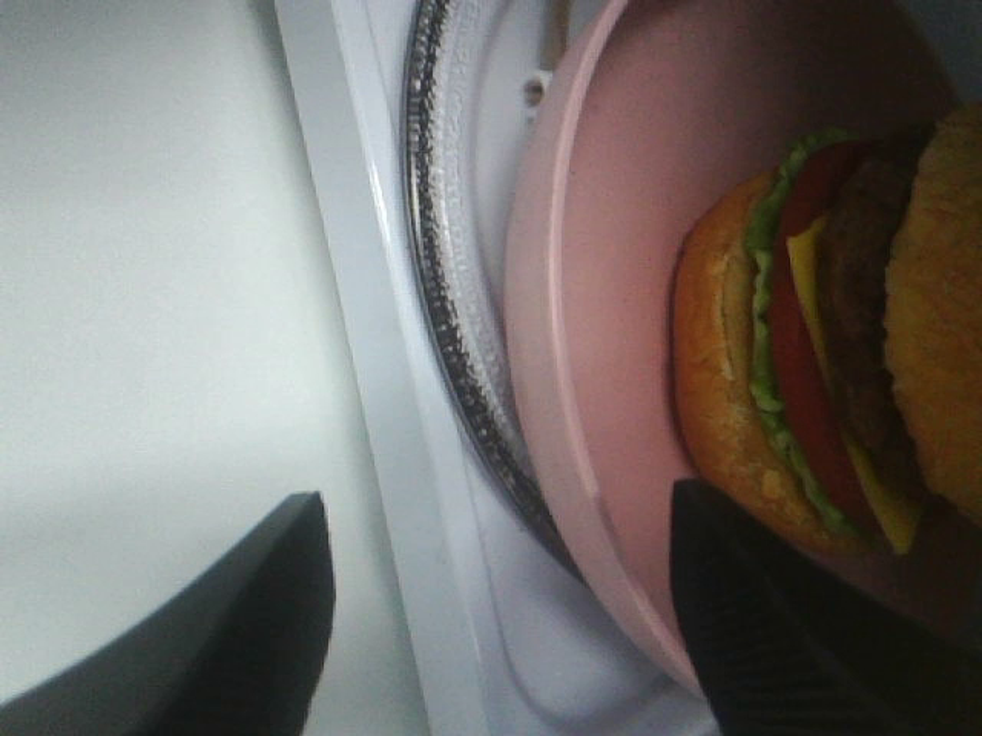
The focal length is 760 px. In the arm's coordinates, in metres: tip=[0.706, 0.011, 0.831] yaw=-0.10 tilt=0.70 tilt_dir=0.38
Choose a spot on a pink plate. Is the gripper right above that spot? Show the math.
Pink plate: pixel (614, 305)
Spot straight below the gripper: (271, 448)
Gap right in the picture ≈ 0.076 m
Gap up in the picture ≈ 0.036 m
Picture right, in the arm's axes = (cos(yaw), sin(yaw)) = (cos(-0.10), sin(-0.10)) = (0.995, -0.100)
Picture up, in the arm's axes = (-sin(yaw), cos(yaw)) = (0.100, 0.995)
Move = gap right · picture right + gap up · picture up = 0.076 · (0.995, -0.100) + 0.036 · (0.100, 0.995) = (0.079, 0.028) m
New position = tip + move = (0.706, 0.011) + (0.079, 0.028) = (0.785, 0.039) m
Length of the move = √(0.079² + 0.028²) = 0.084 m
Lined up (within 0.02 m)? 0.084 ≥ 0.02, so no
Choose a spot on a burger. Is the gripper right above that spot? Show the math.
Burger: pixel (827, 370)
Spot straight below the gripper: (271, 448)
Gap right in the picture ≈ 0.098 m
Gap up in the picture ≈ 0.022 m
Picture right, in the arm's axes = (cos(yaw), sin(yaw)) = (cos(-0.10), sin(-0.10)) = (0.995, -0.100)
Picture up, in the arm's axes = (-sin(yaw), cos(yaw)) = (0.100, 0.995)
Move = gap right · picture right + gap up · picture up = 0.098 · (0.995, -0.100) + 0.022 · (0.100, 0.995) = (0.100, 0.012) m
New position = tip + move = (0.706, 0.011) + (0.100, 0.012) = (0.806, 0.023) m
Length of the move = √(0.100² + 0.012²) = 0.101 m
Lined up (within 0.02 m)? 0.101 ≥ 0.02, so no
